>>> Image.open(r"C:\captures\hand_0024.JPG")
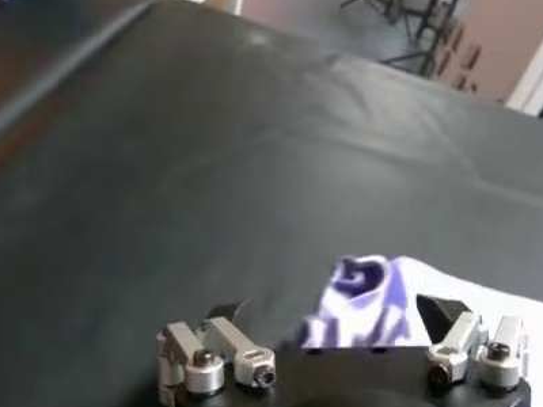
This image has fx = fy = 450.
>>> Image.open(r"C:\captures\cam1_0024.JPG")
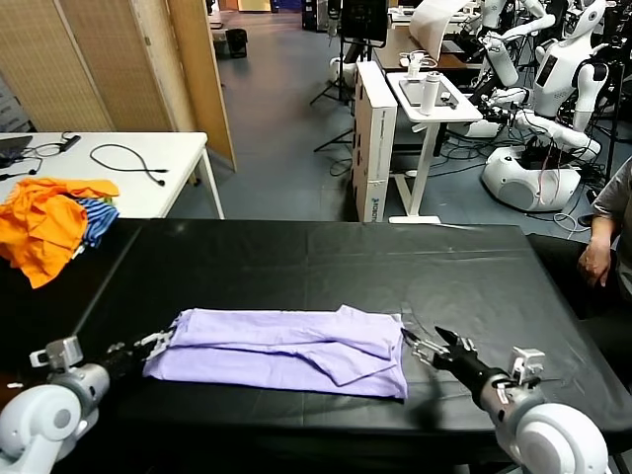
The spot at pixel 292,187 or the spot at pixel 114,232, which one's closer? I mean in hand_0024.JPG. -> spot at pixel 114,232
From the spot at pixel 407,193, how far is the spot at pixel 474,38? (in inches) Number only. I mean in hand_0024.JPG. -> 58.6
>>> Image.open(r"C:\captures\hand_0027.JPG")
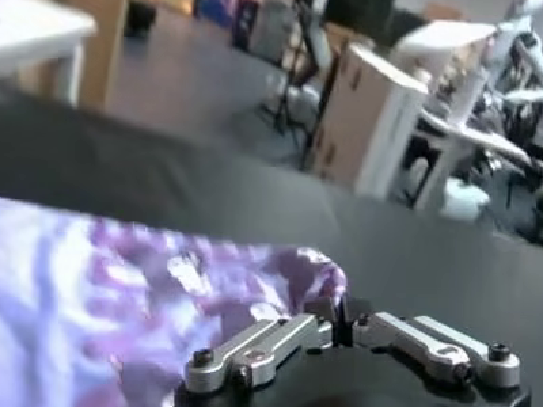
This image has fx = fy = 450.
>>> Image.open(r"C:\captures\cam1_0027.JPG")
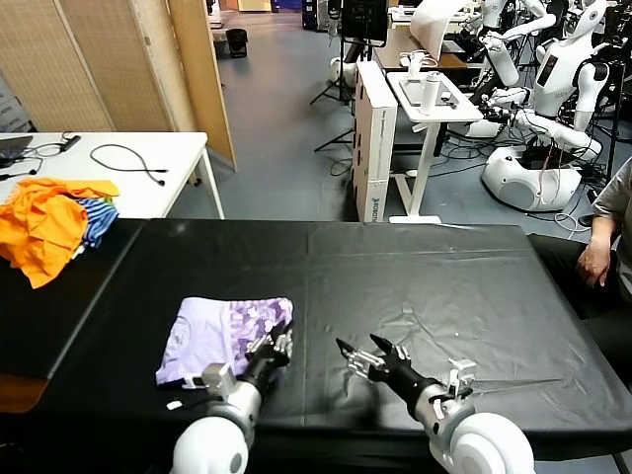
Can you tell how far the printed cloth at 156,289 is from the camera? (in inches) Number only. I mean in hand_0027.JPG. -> 11.8
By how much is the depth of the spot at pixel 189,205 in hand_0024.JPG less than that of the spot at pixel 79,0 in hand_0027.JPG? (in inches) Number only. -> 68.9
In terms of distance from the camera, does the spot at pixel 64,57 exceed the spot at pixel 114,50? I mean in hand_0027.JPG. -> No.
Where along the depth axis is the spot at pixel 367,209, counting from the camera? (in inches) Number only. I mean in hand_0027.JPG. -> 22.5
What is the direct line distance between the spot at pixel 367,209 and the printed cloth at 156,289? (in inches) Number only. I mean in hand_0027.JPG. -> 13.4
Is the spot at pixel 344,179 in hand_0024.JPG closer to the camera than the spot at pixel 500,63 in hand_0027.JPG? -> Yes.
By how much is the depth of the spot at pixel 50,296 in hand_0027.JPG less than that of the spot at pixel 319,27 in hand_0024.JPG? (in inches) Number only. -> 103.2
